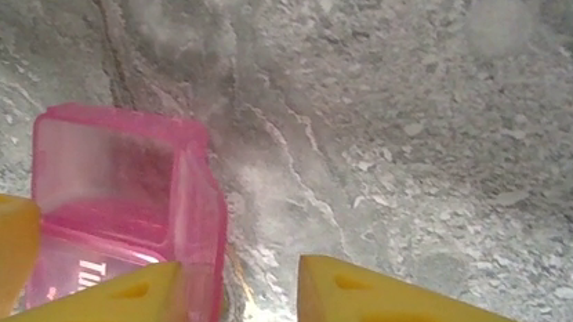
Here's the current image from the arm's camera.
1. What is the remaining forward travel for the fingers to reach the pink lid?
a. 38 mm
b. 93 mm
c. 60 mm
a.
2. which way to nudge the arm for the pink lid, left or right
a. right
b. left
b.
